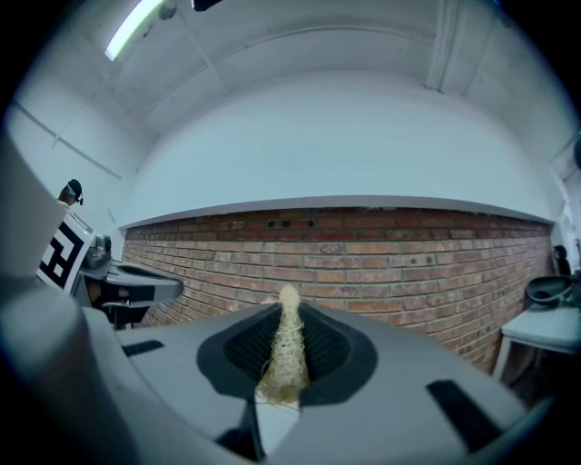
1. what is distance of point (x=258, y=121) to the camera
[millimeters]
731 mm
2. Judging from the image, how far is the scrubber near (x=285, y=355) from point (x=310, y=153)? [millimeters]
659 mm
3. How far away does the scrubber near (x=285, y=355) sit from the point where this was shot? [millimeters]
81 mm
